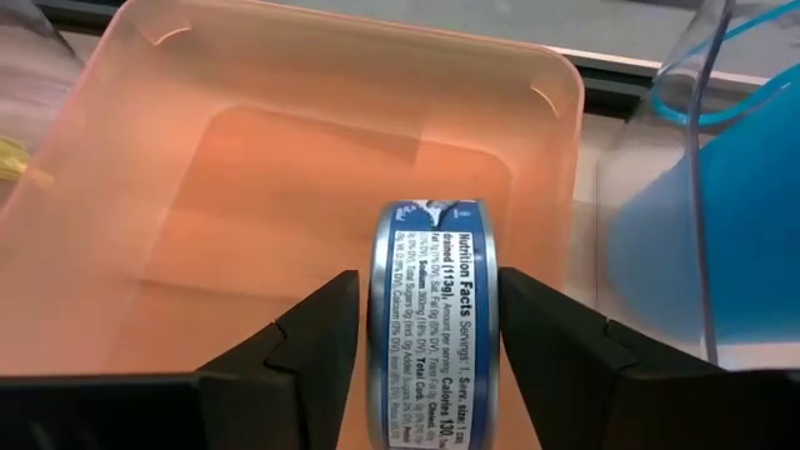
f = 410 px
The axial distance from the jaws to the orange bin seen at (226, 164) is 113 millimetres.
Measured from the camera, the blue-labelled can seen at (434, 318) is 101 millimetres away.
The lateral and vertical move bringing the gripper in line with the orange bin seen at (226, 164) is 100 millimetres left and 9 millimetres up.
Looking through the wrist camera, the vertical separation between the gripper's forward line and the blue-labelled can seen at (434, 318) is 2 millimetres down.
